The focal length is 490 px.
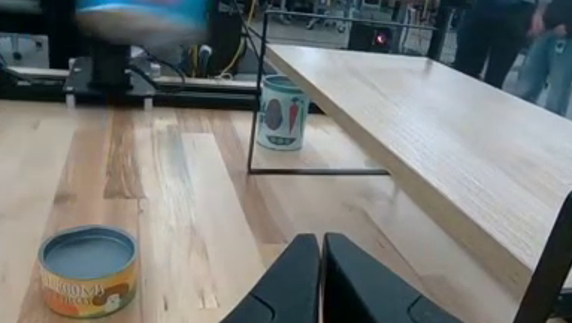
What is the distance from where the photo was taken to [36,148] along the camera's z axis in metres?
0.547

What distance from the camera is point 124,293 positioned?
1.081 ft

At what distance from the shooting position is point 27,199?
44.6 centimetres

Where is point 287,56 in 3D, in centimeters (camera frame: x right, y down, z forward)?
(0.1, -10.1, 47.2)

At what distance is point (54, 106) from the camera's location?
2.249 feet

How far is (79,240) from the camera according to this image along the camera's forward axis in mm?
344

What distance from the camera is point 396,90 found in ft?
1.317

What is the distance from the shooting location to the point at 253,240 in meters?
0.439

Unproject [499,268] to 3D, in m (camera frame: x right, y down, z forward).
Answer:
(0.080, 0.040, 0.182)

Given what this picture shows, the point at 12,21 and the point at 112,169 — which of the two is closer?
the point at 112,169

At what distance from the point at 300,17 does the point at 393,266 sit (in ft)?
12.925

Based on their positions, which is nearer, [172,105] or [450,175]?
[450,175]

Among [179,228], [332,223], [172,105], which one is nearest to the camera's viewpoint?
[179,228]

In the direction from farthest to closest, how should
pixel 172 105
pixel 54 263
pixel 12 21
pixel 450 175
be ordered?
pixel 12 21
pixel 172 105
pixel 54 263
pixel 450 175

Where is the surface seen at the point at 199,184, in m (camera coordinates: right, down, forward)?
(-0.094, 0.025, 0.526)

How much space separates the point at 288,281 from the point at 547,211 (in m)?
0.186

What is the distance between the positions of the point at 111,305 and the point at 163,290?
0.144 feet

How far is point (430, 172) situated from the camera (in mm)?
250

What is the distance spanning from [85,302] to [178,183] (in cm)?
22.2

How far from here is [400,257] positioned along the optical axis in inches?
17.62

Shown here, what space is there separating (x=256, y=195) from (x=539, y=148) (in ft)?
0.955

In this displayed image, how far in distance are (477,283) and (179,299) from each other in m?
0.256

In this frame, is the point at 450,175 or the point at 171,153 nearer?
the point at 450,175
